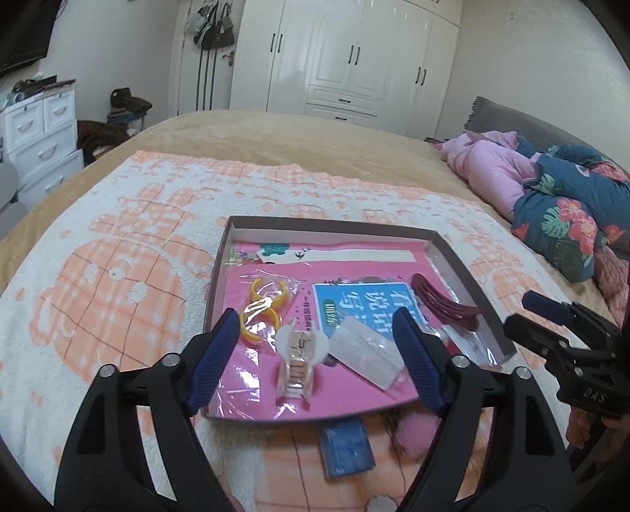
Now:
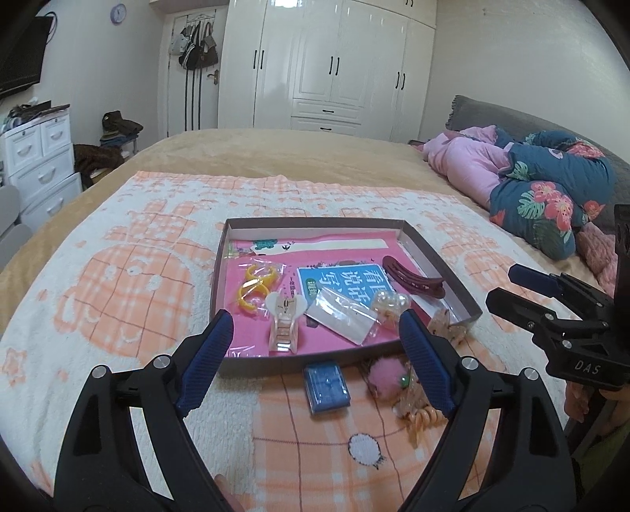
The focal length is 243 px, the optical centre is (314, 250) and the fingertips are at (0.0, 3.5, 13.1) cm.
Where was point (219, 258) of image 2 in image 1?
[219, 263]
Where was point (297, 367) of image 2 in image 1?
[312, 423]
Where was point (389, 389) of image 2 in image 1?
[419, 450]
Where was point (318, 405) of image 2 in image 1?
[337, 472]
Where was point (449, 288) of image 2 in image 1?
[483, 320]
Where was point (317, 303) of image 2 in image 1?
[337, 336]
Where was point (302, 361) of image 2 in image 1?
[319, 420]
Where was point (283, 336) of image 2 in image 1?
[294, 378]
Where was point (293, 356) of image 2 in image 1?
[308, 415]
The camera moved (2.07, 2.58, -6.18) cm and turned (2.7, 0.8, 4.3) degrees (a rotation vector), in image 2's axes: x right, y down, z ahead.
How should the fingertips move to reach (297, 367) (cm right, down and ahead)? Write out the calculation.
Match in image 1: (312, 423)
Lens distortion: too large to triangulate
Estimated depth ≈ 19.4 cm
Right of the camera ≈ -1.4 cm
Down from the camera ≈ 10.2 cm
From the fingertips = (right, down, depth) - fingertips = (-1.4, 10.2, 19.4) - (0.0, 3.5, 13.1) = (-1.4, 6.7, 6.3) cm
Between the fingers? no
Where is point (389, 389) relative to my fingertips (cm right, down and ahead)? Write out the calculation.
Match in image 1: (419, 450)
Lens distortion: too large to triangulate
Estimated depth ≈ 17.2 cm
Right of the camera ≈ 6.3 cm
Down from the camera ≈ 11.5 cm
From the fingertips = (right, down, depth) - fingertips = (6.3, 11.5, 17.2) - (0.0, 3.5, 13.1) = (6.3, 8.0, 4.1) cm
Between the fingers? no
